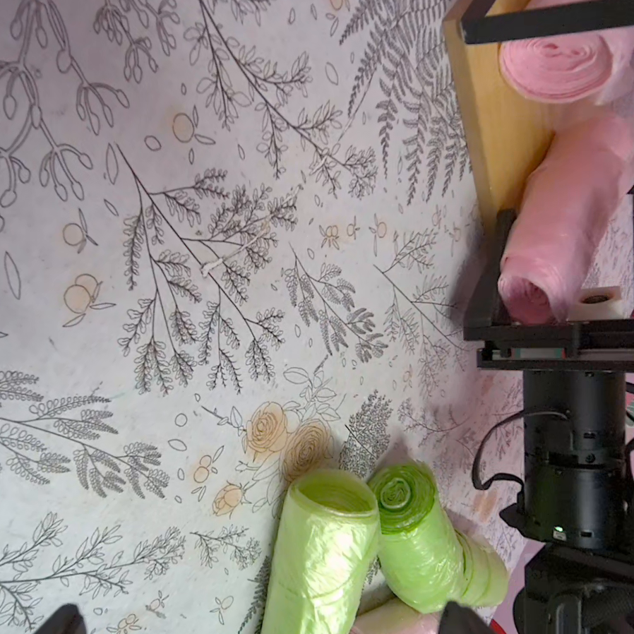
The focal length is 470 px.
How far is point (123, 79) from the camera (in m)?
0.152
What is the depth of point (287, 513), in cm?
25.3
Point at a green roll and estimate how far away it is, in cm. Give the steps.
Pixel: (327, 527)
Edge pixels: (267, 596), (355, 615)
Size in the image = √((355 - 267)² + (615 - 596)²) = 90 px
Physical size ≈ 4.9 cm
Depth = focal length · physical size / size in the image = 470 · 4.9 / 90 = 25.6 cm
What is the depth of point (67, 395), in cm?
16.8
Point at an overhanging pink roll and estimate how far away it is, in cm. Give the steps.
Pixel: (582, 176)
Edge pixels: (515, 319), (611, 113)
Size in the image = √((611 - 515)² + (319 - 113)²) = 227 px
Physical size ≈ 14.9 cm
Depth = focal length · physical size / size in the image = 470 · 14.9 / 227 = 30.9 cm
